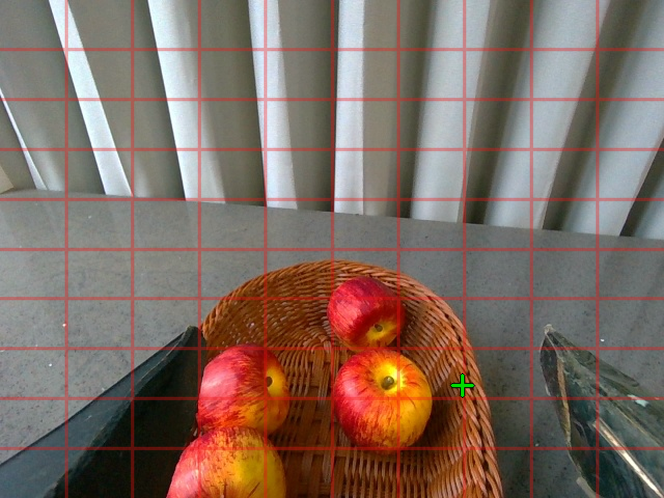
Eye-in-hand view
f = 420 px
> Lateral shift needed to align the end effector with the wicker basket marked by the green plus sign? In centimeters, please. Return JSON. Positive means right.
{"right_cm": 8.8}
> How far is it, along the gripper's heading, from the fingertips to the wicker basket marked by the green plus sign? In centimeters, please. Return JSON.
{"answer_cm": 13.9}
